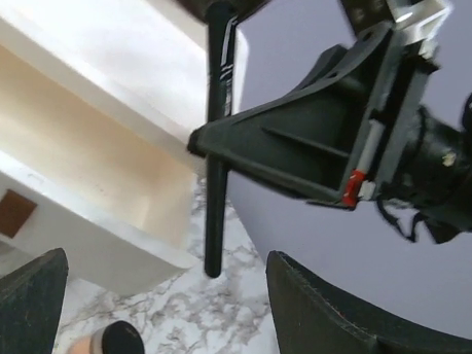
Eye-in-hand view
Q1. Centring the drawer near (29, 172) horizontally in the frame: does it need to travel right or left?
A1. Right.

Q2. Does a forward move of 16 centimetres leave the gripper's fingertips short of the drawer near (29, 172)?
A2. No.

